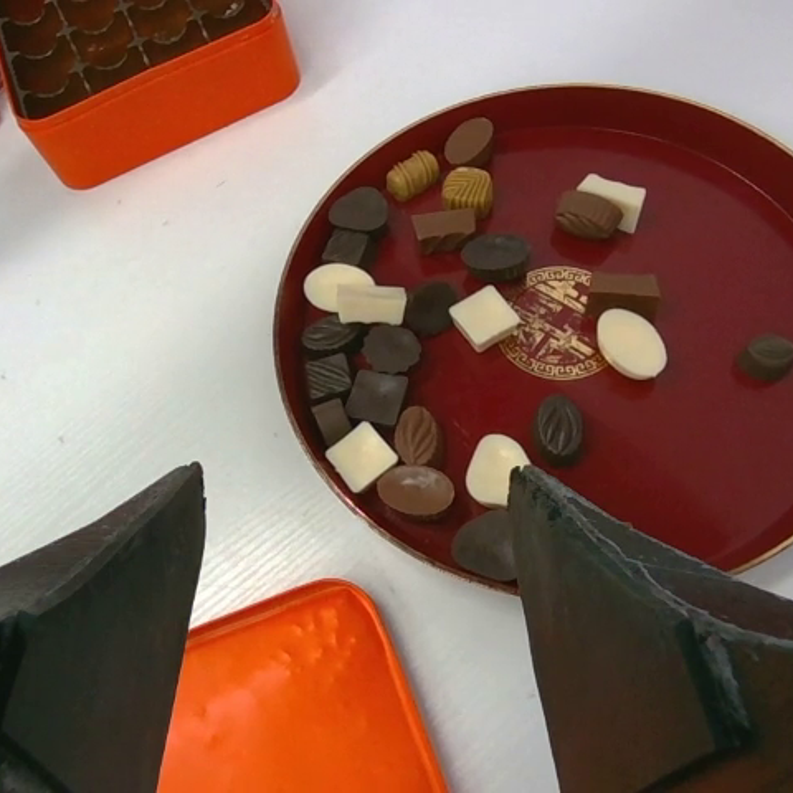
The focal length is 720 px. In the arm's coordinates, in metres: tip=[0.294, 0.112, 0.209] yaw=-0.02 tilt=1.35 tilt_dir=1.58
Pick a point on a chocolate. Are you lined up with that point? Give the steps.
Chocolate: pixel (498, 251)
Spot straight below the gripper: (424, 629)
Error right in the picture ≈ 0.050 m
Error up in the picture ≈ 0.192 m
Picture right, in the arm's axes = (cos(yaw), sin(yaw)) = (cos(-0.02), sin(-0.02)) = (1.000, -0.020)
Picture up, in the arm's axes = (-sin(yaw), cos(yaw)) = (0.020, 1.000)
Move = error right × picture right + error up × picture up = 0.050 × (1.000, -0.020) + 0.192 × (0.020, 1.000) = (0.054, 0.191) m
Target = tip + move = (0.294, 0.112) + (0.054, 0.191) = (0.348, 0.303) m
Length of the move = √(0.054² + 0.191²) = 0.198 m
Lined up (within 0.02 m)? 0.198 ≥ 0.02, so no
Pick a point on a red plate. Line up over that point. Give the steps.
Red plate: pixel (722, 461)
Spot straight below the gripper: (424, 629)
Error right in the picture ≈ 0.144 m
Error up in the picture ≈ 0.071 m
Picture right, in the arm's axes = (cos(yaw), sin(yaw)) = (cos(-0.02), sin(-0.02)) = (1.000, -0.020)
Picture up, in the arm's axes = (-sin(yaw), cos(yaw)) = (0.020, 1.000)
Move = error right × picture right + error up × picture up = 0.144 × (1.000, -0.020) + 0.071 × (0.020, 1.000) = (0.145, 0.068) m
Target = tip + move = (0.294, 0.112) + (0.145, 0.068) = (0.439, 0.180) m
Length of the move = √(0.145² + 0.068²) = 0.160 m
Lined up before the move (within 0.02 m)? 0.160 ≥ 0.02, so no
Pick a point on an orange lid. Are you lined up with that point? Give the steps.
Orange lid: pixel (294, 719)
Spot straight below the gripper: (424, 629)
Error right in the picture ≈ -0.058 m
Error up in the picture ≈ -0.038 m
Picture right, in the arm's axes = (cos(yaw), sin(yaw)) = (cos(-0.02), sin(-0.02)) = (1.000, -0.020)
Picture up, in the arm's axes = (-sin(yaw), cos(yaw)) = (0.020, 1.000)
Move = error right × picture right + error up × picture up = -0.058 × (1.000, -0.020) + (-0.038) × (0.020, 1.000) = (-0.059, -0.037) m
Target = tip + move = (0.294, 0.112) + (-0.059, -0.037) = (0.235, 0.075) m
Length of the move = √((-0.059)² + (-0.037)²) = 0.070 m
Lined up (within 0.02 m)? 0.070 ≥ 0.02, so no
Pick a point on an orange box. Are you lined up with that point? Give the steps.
Orange box: pixel (187, 83)
Spot straight below the gripper: (424, 629)
Error right in the picture ≈ -0.134 m
Error up in the picture ≈ 0.331 m
Picture right, in the arm's axes = (cos(yaw), sin(yaw)) = (cos(-0.02), sin(-0.02)) = (1.000, -0.020)
Picture up, in the arm's axes = (-sin(yaw), cos(yaw)) = (0.020, 1.000)
Move = error right × picture right + error up × picture up = -0.134 × (1.000, -0.020) + 0.331 × (0.020, 1.000) = (-0.127, 0.334) m
Target = tip + move = (0.294, 0.112) + (-0.127, 0.334) = (0.167, 0.446) m
Length of the move = √((-0.127)² + 0.334²) = 0.357 m
Lined up (within 0.02 m)? 0.357 ≥ 0.02, so no
